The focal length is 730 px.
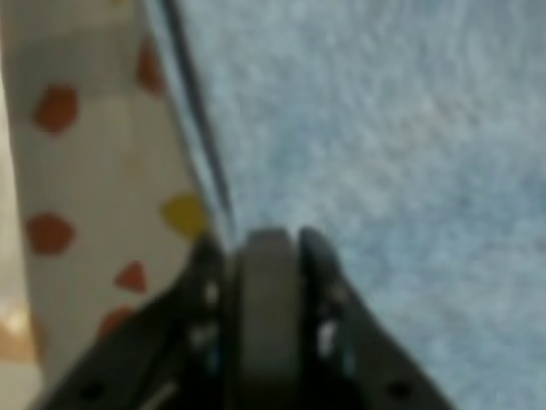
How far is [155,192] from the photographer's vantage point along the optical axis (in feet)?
0.50

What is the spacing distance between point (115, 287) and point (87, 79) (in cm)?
4.3

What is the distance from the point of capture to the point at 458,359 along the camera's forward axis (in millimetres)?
150

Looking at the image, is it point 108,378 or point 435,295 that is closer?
point 108,378

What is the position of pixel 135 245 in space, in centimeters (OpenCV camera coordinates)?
(-2.9, 0.9, 15.1)

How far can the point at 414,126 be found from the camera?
0.507 ft

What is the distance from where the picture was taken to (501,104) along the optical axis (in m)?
0.16

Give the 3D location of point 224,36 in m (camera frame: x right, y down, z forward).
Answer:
(-0.009, -0.031, 0.146)

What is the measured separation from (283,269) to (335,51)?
6.2 cm

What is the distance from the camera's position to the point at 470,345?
0.15 m

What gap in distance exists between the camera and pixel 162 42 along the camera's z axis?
0.477 feet

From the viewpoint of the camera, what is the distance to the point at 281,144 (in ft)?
0.47

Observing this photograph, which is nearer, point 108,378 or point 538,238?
point 108,378

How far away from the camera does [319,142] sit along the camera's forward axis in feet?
0.48

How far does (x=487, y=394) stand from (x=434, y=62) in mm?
71

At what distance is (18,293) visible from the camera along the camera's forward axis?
0.14m

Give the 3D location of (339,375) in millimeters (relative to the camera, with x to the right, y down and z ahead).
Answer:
(9, 22, 92)

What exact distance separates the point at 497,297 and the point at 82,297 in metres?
0.09

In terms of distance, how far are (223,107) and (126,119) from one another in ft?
0.08

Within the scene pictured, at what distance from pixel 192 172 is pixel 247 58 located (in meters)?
0.03
